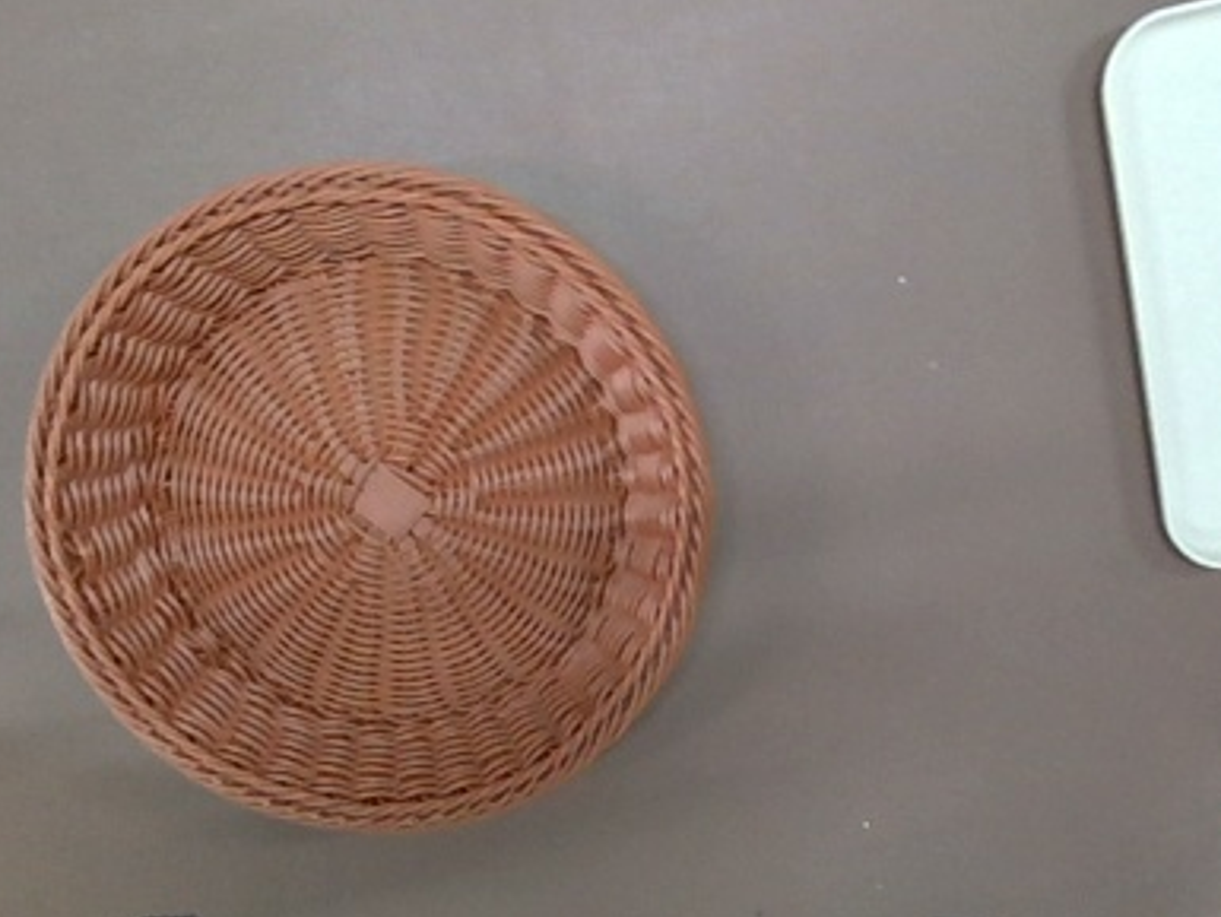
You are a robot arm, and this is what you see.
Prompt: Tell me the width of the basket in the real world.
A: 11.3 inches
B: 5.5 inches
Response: A

